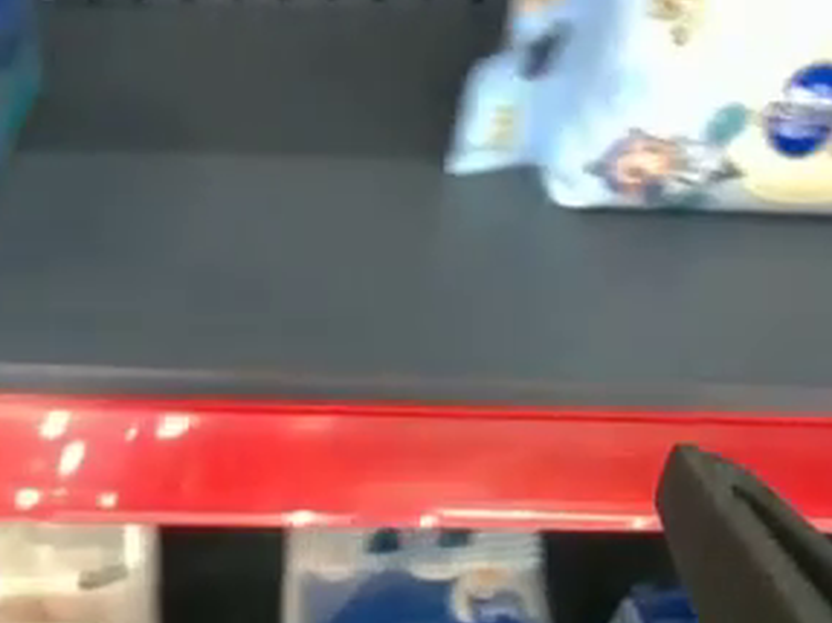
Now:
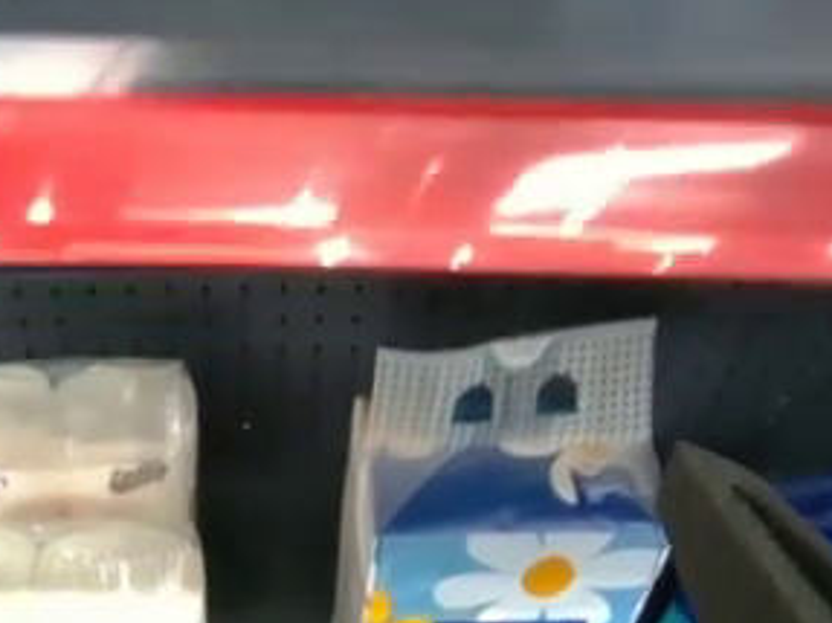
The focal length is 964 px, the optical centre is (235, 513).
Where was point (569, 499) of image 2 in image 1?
[466, 620]
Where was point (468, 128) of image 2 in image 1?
[323, 430]
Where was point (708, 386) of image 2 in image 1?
hidden
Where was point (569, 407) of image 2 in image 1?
[466, 540]
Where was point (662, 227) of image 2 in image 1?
[473, 500]
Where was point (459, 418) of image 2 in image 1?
[373, 549]
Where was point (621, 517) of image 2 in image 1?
out of view
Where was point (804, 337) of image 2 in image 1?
hidden
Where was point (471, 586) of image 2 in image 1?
out of view
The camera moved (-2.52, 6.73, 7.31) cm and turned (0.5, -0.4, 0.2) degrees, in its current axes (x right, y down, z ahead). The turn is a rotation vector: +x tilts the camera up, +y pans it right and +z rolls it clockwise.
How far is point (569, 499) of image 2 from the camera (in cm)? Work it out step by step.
In image 1: (466, 620)
Lens distortion: small
Corrected for the turn = (466, 620) rotated by (-0.5, 0.4, -0.2) degrees = (474, 628)
Shift in y = 628 - 499 = 129 px
Pixels from centre = 628 - 513 = 115 px
Depth = (focal length * move down - pixels from centre * move ahead) / shift = (964 * 6.73 - 115 * 7.31) / 129 = (6487.72 - 840.65) / 129 = 5647.07 / 129 = 43.8 cm
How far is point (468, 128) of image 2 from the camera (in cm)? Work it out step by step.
In image 1: (323, 430)
Lens distortion: small
Corrected for the turn = (323, 430) rotated by (-0.5, 0.4, -0.2) degrees = (329, 438)
Shift in y = 438 - 128 = 310 px
Pixels from centre = 438 - 513 = -75 px
Depth = (focal length * move down - pixels from centre * move ahead) / shift = (964 * 6.73 - (-75) * 7.31) / 310 = (6487.72 - (-548.25)) / 310 = 7035.97 / 310 = 22.7 cm
